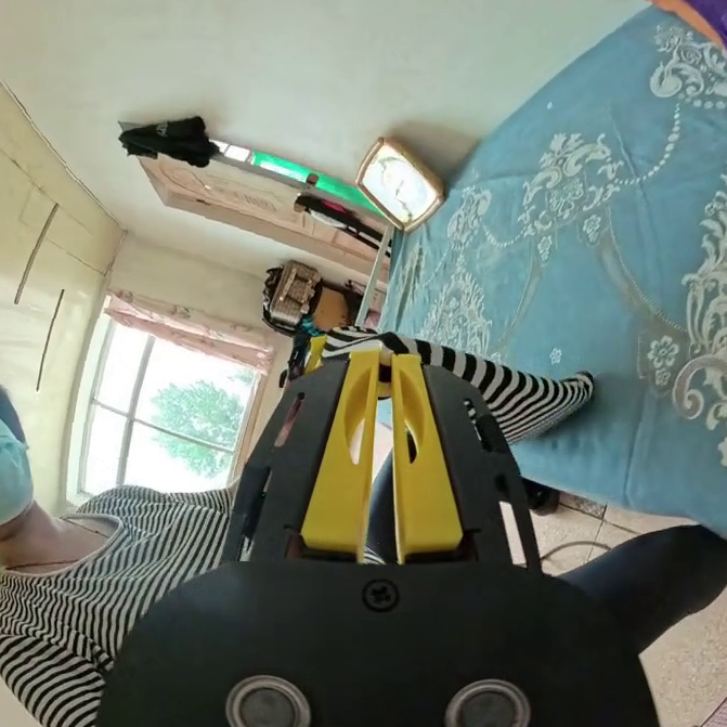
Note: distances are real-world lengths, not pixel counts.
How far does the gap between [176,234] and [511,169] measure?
13.074ft

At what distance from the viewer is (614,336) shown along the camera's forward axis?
15.22 inches

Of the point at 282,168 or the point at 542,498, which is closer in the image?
the point at 542,498

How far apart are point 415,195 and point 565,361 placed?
1.273 m

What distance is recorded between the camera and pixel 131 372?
149.36 inches

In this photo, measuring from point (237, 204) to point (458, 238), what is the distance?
2.186m

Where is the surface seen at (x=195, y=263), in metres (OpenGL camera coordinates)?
(-2.343, 1.368, -3.750)

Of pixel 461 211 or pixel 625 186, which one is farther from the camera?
pixel 461 211

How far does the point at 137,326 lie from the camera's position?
3.673 m

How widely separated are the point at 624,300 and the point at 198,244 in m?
4.246

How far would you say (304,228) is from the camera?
263.8 cm

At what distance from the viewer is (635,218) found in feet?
1.212

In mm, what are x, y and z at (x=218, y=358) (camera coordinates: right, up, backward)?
(-1963, 73, -3865)

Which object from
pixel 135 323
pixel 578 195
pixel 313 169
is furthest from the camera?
pixel 135 323

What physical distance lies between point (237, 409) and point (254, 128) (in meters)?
3.649

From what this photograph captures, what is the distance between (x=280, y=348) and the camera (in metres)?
4.109

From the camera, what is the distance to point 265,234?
277.9 centimetres

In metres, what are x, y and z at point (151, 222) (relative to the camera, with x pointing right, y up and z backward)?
(-2.740, 1.778, -3.120)

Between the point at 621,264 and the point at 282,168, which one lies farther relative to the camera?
the point at 282,168

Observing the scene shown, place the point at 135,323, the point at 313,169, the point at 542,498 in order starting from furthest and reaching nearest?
the point at 135,323, the point at 313,169, the point at 542,498

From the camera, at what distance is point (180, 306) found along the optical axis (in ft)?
12.156

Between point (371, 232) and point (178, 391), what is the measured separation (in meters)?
3.693

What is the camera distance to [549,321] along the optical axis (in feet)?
1.779
